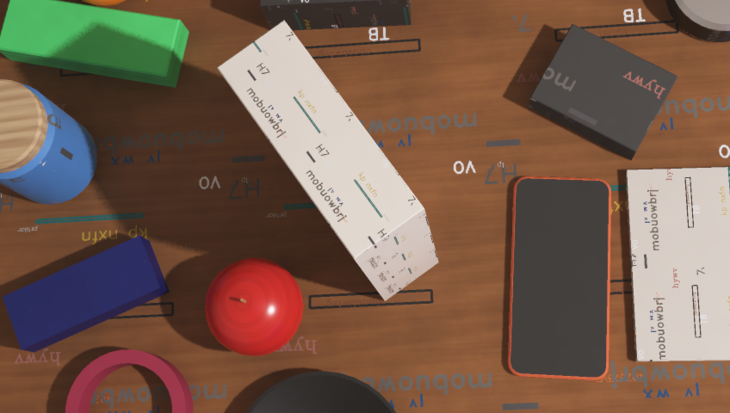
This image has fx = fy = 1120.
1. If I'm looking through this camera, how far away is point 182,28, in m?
Roughly 0.942 metres.
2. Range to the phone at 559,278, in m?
Roughly 0.879 metres.
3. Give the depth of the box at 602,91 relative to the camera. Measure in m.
Roughly 0.884 metres.
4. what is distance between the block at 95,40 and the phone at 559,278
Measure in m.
Roughly 0.431 metres.
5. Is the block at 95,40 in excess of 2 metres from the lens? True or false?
False.
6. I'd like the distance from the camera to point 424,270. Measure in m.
Roughly 0.890 metres.
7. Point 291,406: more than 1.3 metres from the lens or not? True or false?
False.
